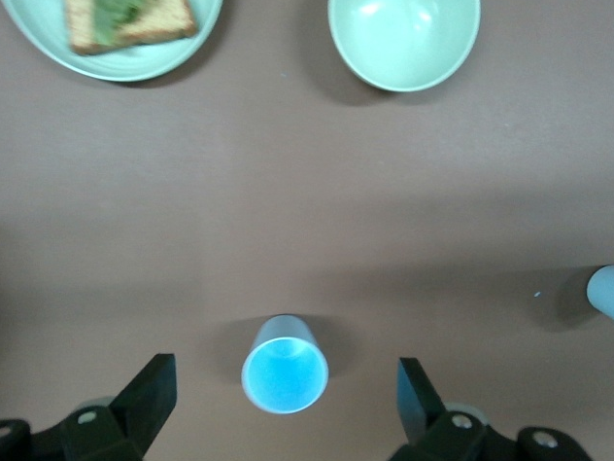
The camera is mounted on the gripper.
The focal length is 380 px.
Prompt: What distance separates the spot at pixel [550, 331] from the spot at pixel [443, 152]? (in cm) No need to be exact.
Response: The spot at pixel [550, 331] and the spot at pixel [443, 152] are 26cm apart.

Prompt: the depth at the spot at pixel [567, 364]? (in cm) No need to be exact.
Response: The spot at pixel [567, 364] lies at roughly 46cm from the camera.

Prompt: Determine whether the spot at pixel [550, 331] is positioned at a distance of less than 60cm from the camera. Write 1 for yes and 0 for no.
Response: 1

